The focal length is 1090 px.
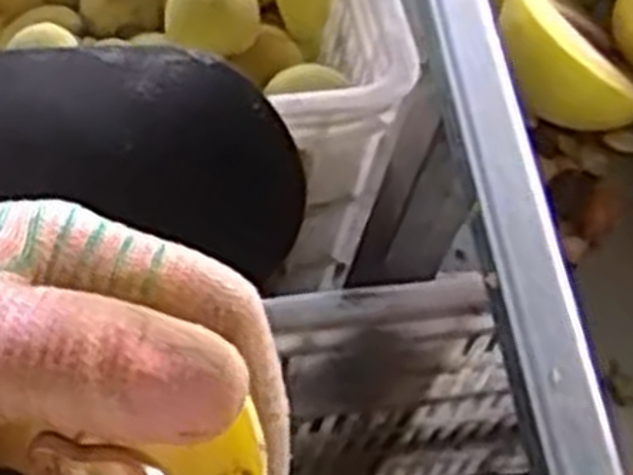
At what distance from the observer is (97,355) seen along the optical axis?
19.7 centimetres

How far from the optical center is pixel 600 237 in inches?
17.60

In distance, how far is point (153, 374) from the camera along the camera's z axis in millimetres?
197

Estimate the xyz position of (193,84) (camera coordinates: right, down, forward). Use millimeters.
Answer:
(-54, -66, 473)

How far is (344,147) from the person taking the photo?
26.38 inches

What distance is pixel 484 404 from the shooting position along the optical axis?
685 mm

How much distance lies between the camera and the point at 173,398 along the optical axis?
0.20 metres

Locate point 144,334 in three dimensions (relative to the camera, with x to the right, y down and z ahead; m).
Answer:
(-0.032, 0.018, 0.201)

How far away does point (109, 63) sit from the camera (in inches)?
18.14

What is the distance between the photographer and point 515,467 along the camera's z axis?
0.80m

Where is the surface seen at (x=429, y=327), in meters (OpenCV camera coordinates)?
(0.056, 0.047, 0.579)

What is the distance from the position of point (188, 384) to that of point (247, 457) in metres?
0.02

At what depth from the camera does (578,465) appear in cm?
33.6
